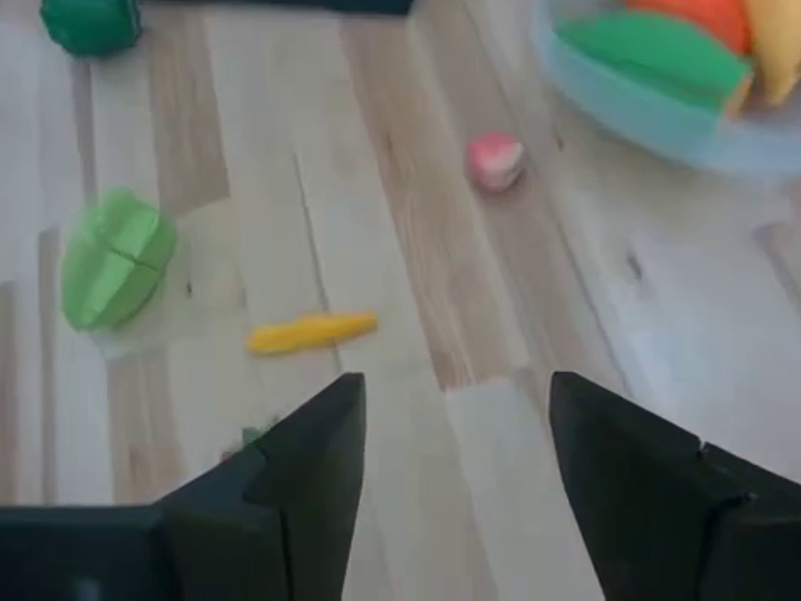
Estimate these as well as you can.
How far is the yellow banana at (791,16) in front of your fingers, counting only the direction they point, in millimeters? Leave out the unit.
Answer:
162
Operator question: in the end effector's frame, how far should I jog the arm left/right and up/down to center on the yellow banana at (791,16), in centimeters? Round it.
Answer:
right 15 and up 9
